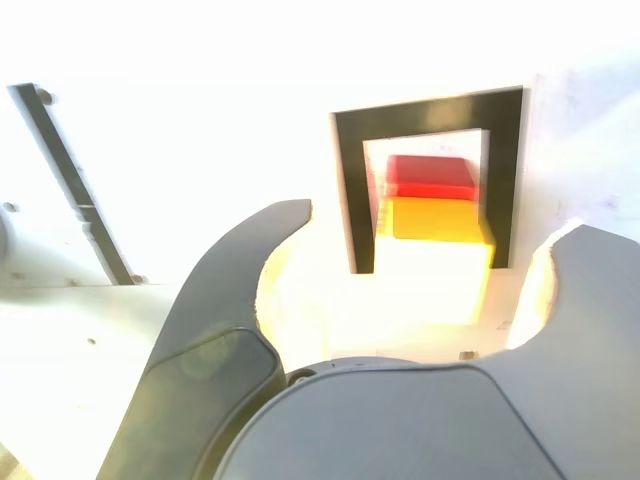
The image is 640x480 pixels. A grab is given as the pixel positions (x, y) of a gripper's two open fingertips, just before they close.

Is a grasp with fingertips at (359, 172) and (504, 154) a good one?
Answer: No

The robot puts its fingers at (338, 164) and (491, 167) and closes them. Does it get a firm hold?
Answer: No

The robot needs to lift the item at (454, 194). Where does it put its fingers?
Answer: [[357, 236], [496, 244]]

